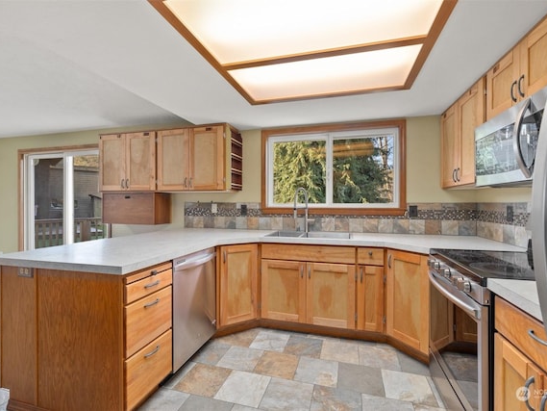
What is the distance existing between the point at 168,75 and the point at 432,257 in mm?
2249

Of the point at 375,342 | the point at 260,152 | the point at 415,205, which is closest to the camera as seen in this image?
the point at 375,342

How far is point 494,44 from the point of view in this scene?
5.11 feet

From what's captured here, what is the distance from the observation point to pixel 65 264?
155 centimetres

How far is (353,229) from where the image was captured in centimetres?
301

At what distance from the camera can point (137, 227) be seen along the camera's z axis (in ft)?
12.4

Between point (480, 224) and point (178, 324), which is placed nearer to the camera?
point (178, 324)

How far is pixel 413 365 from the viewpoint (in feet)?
6.78

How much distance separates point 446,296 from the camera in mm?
1559

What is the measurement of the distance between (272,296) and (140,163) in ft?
7.14

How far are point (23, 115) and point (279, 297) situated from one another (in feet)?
12.3

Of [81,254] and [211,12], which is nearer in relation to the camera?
[211,12]

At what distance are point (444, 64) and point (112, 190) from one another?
11.6ft

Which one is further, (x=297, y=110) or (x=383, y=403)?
(x=297, y=110)

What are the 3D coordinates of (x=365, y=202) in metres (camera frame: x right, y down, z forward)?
(1.03, -0.03, 3.04)

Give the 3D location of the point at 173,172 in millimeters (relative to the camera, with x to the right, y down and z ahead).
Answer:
(-1136, -373, 3182)

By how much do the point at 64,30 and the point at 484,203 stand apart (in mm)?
3314

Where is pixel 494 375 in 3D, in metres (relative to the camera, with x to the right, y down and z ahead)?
(0.95, 0.73, 1.17)

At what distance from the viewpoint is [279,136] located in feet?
10.8

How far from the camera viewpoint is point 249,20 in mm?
1500

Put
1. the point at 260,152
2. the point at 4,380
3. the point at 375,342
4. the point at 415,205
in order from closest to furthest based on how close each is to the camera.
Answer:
1. the point at 4,380
2. the point at 375,342
3. the point at 415,205
4. the point at 260,152

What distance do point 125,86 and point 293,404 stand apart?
252cm

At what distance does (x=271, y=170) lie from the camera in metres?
3.35
